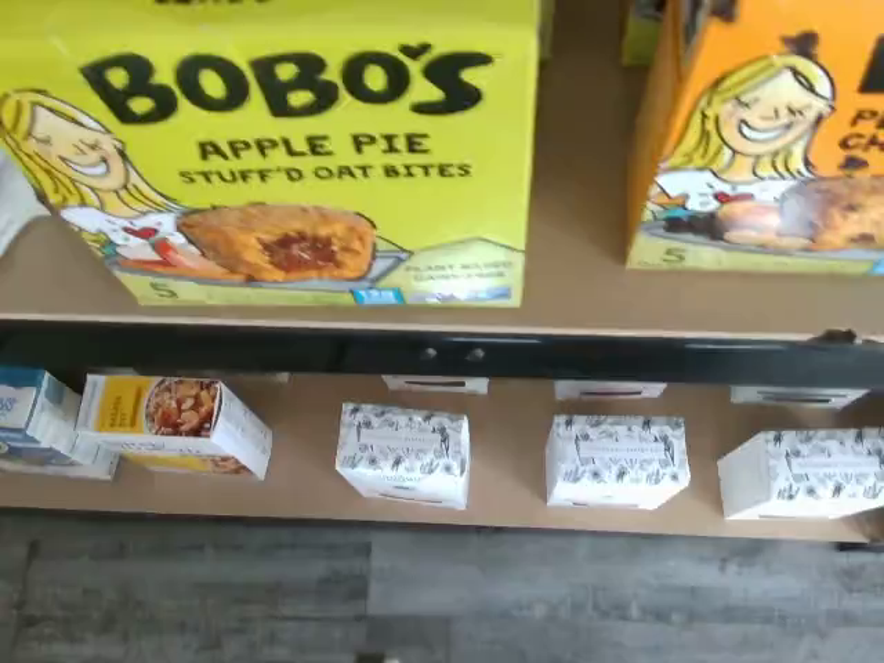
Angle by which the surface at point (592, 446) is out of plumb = 88 degrees
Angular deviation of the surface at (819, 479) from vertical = 89 degrees
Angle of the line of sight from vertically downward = 19 degrees
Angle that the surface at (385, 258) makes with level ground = 84 degrees
